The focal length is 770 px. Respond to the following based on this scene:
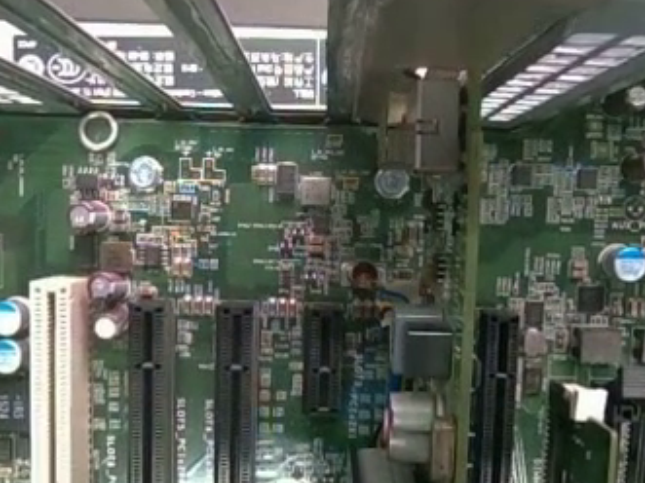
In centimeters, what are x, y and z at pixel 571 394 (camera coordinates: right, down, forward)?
(5.6, 3.4, 16.9)

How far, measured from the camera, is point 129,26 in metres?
0.10

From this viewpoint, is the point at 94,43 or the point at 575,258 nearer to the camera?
the point at 94,43

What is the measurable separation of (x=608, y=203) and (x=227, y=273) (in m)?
0.09

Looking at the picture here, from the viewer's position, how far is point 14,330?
17.8cm

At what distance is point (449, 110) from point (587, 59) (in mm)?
25

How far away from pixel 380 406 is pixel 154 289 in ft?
0.20

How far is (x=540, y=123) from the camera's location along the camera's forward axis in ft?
0.60

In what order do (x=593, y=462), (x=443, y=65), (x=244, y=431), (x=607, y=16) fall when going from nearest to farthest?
(x=607, y=16), (x=443, y=65), (x=593, y=462), (x=244, y=431)

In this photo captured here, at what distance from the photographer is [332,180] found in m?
0.18

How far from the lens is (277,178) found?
18.3cm

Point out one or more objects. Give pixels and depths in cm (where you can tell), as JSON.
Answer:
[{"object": "green motherboard", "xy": [304, 261], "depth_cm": 18.4}, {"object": "graphics card", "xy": [445, 400]}]

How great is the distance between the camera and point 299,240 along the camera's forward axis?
0.18m

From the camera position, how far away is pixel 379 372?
0.18 metres

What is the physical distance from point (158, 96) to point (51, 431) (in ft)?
0.26

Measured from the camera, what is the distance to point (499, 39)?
96 mm

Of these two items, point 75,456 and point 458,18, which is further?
point 75,456

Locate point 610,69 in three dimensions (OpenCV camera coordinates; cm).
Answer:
(4.1, -2.5, 11.0)
